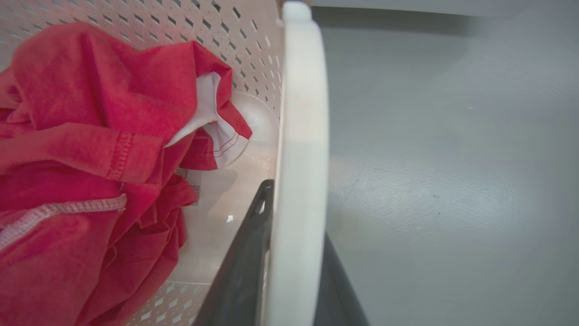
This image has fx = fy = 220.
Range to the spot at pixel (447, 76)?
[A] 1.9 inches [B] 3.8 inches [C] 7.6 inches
[C]

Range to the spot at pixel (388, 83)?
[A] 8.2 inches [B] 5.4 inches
[A]

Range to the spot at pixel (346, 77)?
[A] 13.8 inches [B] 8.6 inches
[B]

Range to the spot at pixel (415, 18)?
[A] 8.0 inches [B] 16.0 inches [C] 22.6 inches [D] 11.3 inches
[A]

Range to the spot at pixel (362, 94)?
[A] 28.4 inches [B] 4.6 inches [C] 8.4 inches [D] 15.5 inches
[C]

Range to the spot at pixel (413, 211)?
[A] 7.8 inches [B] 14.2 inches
[A]

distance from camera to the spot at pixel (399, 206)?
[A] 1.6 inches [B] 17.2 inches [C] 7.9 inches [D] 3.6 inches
[C]

